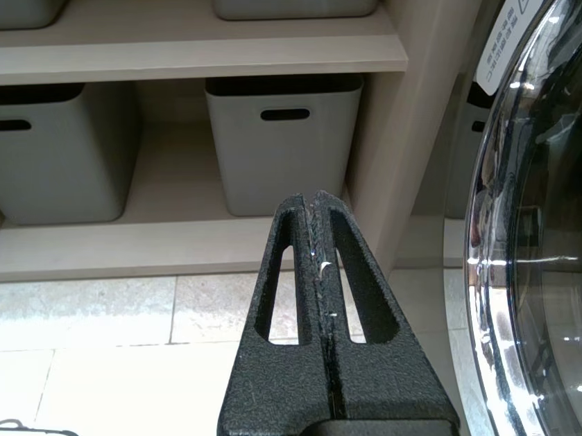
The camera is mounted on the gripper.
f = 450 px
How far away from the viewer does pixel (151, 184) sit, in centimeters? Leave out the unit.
93.8
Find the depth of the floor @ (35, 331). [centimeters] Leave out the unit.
74.6
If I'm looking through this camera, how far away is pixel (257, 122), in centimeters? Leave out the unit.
70.5
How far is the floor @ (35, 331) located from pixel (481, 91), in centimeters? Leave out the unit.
77.4
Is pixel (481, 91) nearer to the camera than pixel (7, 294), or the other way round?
pixel (481, 91)
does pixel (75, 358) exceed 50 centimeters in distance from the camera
yes
